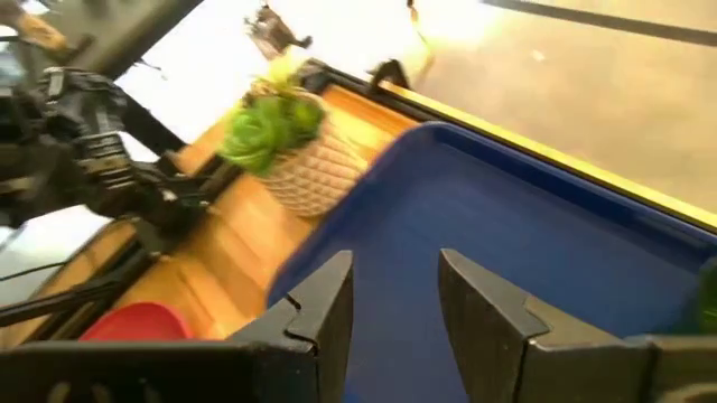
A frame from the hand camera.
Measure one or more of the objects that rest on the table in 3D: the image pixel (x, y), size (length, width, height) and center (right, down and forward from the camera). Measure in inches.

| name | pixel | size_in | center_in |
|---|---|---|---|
| white woven pot | [308, 180] | [4.8, 1.9, 5.0] | [-1.8, -1.3, 19.0] |

